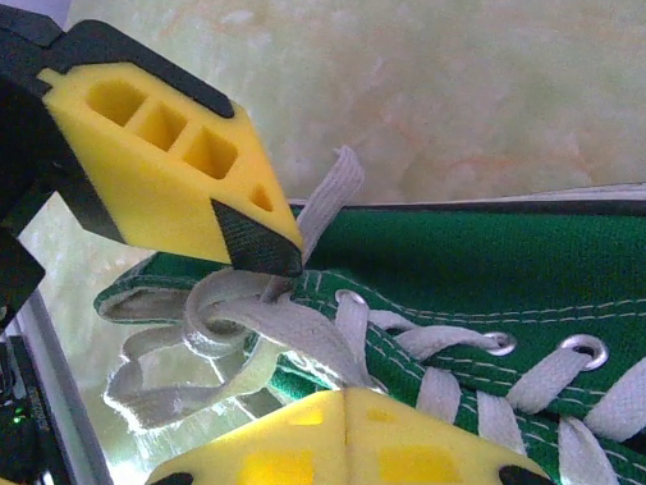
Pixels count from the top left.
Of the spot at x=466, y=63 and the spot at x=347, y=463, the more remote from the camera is the spot at x=466, y=63.
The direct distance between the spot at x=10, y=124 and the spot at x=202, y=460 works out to 91 millimetres.
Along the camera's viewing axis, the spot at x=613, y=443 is 84 millimetres out.
